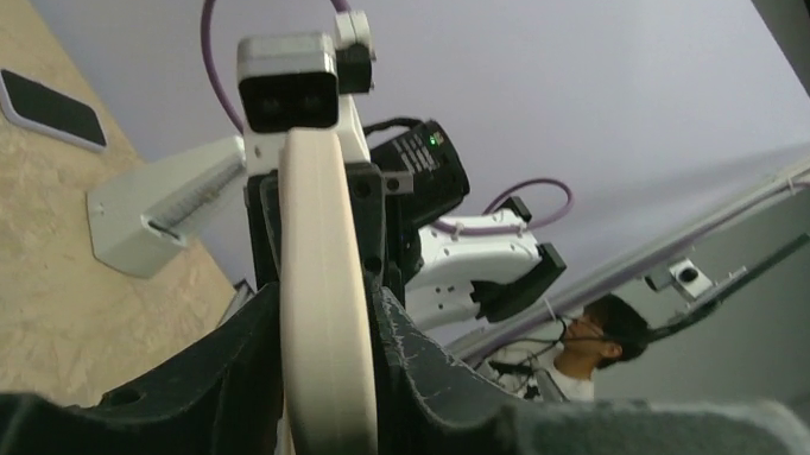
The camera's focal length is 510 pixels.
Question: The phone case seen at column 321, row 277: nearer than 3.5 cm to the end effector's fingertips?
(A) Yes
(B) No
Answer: (B) No

